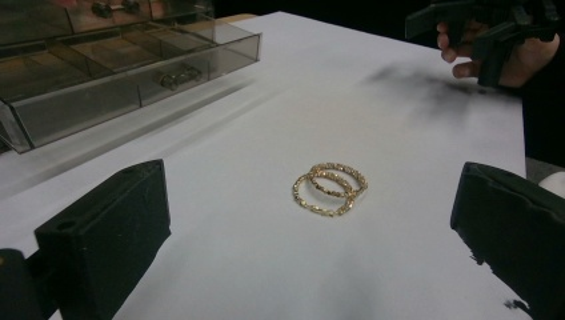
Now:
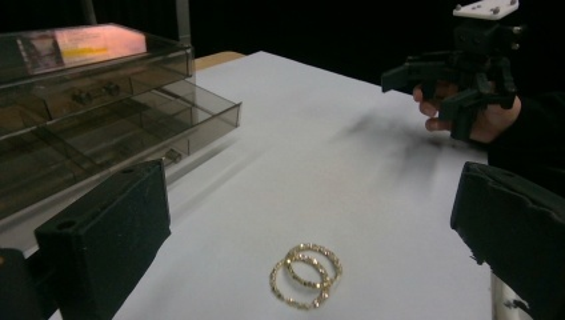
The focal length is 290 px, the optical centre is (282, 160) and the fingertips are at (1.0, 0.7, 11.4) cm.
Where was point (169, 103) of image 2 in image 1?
[188, 39]
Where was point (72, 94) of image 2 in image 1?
[92, 2]
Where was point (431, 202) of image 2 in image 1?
[462, 138]
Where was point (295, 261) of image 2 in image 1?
[318, 176]
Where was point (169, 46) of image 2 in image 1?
out of view
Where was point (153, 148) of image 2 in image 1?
[172, 60]
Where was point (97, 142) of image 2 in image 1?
[117, 57]
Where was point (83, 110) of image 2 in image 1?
[100, 29]
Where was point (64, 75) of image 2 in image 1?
out of view
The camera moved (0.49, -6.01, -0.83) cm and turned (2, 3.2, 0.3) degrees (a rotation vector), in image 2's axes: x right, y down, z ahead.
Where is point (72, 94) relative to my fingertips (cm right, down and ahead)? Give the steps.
Match in image 1: (92, 2)
Lens distortion: small
Without the rotation = (92, 2) rotated by (-2, -3.2, -0.3) degrees = (71, 10)
Disparity in y = 10 - 94 = -84 px
Pixels from centre = 10 - 160 = -150 px
Depth = (focal length · move down - pixels from centre · move ahead) / disparity = (290 · (-6.01) - (-150) · (-0.83)) / (-84) = (-1742.9 - 124.5) / (-84) = -1867.4 / (-84) = 22.2 cm
Right of the camera ≈ -16.3 cm
Down from the camera ≈ -5.1 cm
From the fingertips = (right, down, depth) - fingertips = (-16.3, -5.1, 22.2) - (1.0, 0.7, 11.4) = (-17.3, -5.8, 10.8) cm
Would the fingertips close on that exact spot? no
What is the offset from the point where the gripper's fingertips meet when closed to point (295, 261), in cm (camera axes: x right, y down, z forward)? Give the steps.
Match in image 1: (318, 176)
Lens distortion: small
Without the rotation = (318, 176) rotated by (-2, -3.2, -0.3) degrees = (302, 186)
Disparity in y = 186 - 261 = -75 px
Pixels from centre = 186 - 160 = 26 px
Depth = (focal length · move down - pixels from centre · move ahead) / disparity = (290 · (-6.01) - 26 · (-0.83)) / (-75) = (-1742.9 - (-21.58)) / (-75) = -1721.32 / (-75) = 23.0 cm
Right of the camera = (x - centre x) · depth / focal length = (295 - 282) · 23.0 / 290 = 1.0 cm
Down from the camera = (y - centre y) · depth / focal length = (261 - 160) · 23.0 / 290 = 8.0 cm
From the fingertips = (right, down, depth) - fingertips = (1.0, 8.0, 23.0) - (1.0, 0.7, 11.4) = (0.0, 7.3, 11.6) cm
Would the fingertips close on that exact spot? no
